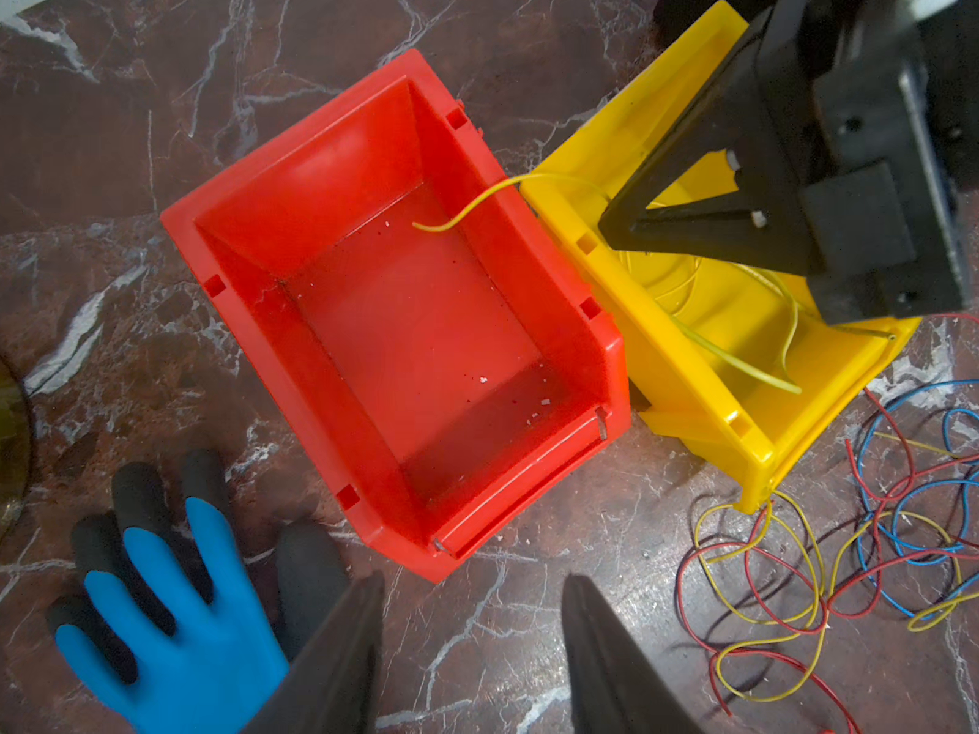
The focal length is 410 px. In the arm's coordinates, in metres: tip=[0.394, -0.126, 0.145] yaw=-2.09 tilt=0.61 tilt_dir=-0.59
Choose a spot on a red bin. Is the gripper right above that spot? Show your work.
Red bin: pixel (342, 165)
Spot straight below the gripper: (463, 514)
Error right in the image: about -0.054 m
Error up in the image: about 0.145 m
Image right, in the arm's axes = (cos(yaw), sin(yaw)) = (cos(-2.09), sin(-2.09)) = (-0.496, -0.868)
Image up, in the arm's axes = (-sin(yaw), cos(yaw)) = (0.868, -0.496)
Move = error right * image right + error up * image up = -0.054 * (-0.496, -0.868) + 0.145 * (0.868, -0.496) = (0.153, -0.025) m
New position = tip + move = (0.394, -0.126) + (0.153, -0.025) = (0.547, -0.151) m
Distance to move = sqrt(0.153^2 + (-0.025)^2) = 0.155 m
Lined up (within 0.02 m)? 0.155 >= 0.02, so no
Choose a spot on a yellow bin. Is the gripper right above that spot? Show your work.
Yellow bin: pixel (713, 406)
Spot straight below the gripper: (463, 514)
Error right in the image: about 0.096 m
Error up in the image: about 0.043 m
Image right, in the arm's axes = (cos(yaw), sin(yaw)) = (cos(-2.09), sin(-2.09)) = (-0.496, -0.868)
Image up, in the arm's axes = (-sin(yaw), cos(yaw)) = (0.868, -0.496)
Move = error right * image right + error up * image up = 0.096 * (-0.496, -0.868) + 0.043 * (0.868, -0.496) = (-0.010, -0.105) m
New position = tip + move = (0.394, -0.126) + (-0.010, -0.105) = (0.384, -0.231) m
Distance to move = sqrt((-0.010)^2 + (-0.105)^2) = 0.105 m
Lined up (within 0.02 m)? 0.105 >= 0.02, so no
